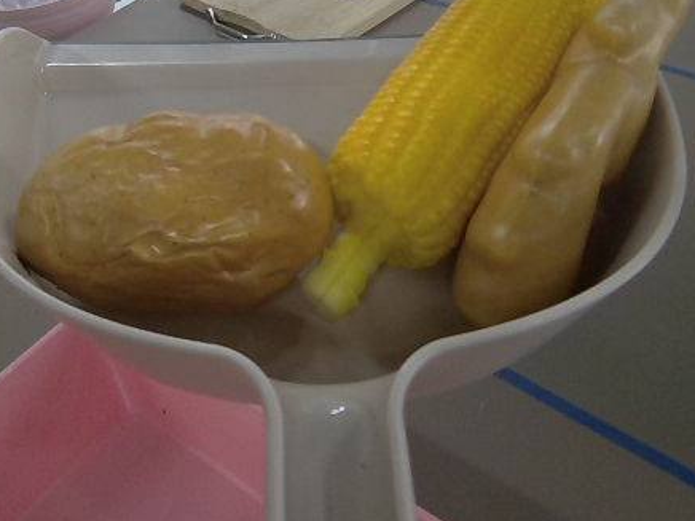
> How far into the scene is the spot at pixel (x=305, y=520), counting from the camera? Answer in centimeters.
13.7 cm
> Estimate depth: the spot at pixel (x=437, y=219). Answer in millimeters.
195 mm
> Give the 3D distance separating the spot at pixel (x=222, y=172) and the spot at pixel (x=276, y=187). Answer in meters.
0.015 m
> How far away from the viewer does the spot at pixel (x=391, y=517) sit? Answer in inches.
5.3 in
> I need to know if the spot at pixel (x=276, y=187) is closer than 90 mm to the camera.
Nope
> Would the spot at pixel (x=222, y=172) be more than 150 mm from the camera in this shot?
Yep
